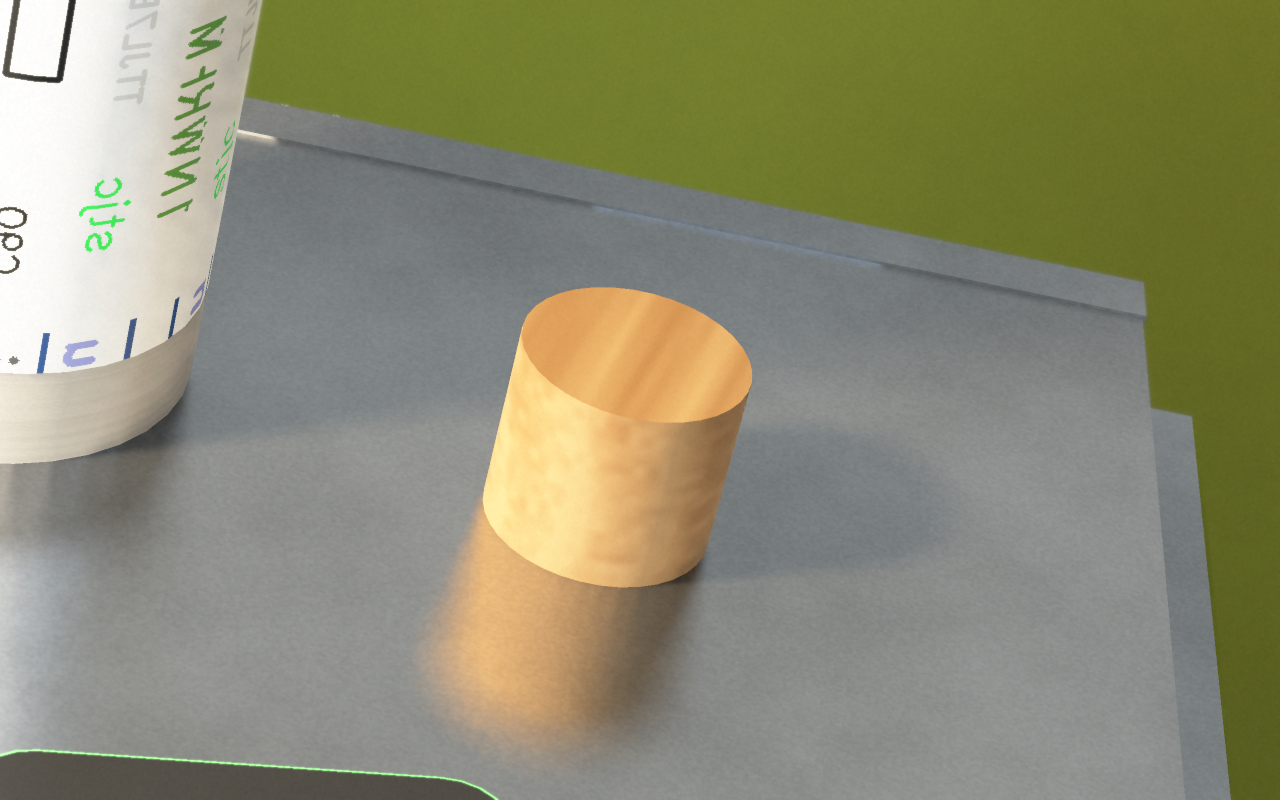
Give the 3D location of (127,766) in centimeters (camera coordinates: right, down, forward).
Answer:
(-6.3, 4.5, 56.5)

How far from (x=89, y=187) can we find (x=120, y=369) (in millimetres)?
33

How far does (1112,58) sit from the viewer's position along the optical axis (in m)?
1.21

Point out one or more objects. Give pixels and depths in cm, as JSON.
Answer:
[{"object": "cylinder", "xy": [616, 436], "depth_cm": 61.8}]

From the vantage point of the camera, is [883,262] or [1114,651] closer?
[1114,651]

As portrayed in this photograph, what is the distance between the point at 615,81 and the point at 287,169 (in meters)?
0.58

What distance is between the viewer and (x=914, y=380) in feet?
2.27

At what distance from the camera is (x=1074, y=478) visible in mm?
679

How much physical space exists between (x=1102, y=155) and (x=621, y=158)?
0.478 ft

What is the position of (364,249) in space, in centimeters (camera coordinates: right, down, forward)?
(-4.1, -2.2, 68.9)

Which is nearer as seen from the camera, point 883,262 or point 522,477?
point 522,477

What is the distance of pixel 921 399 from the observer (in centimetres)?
68.8

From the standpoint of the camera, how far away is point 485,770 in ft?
1.95

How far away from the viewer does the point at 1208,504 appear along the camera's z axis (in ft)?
4.11

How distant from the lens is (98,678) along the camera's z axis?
0.59 m

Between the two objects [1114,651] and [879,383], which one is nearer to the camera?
[1114,651]

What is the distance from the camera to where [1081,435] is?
689 millimetres

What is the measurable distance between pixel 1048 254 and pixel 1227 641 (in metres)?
0.12
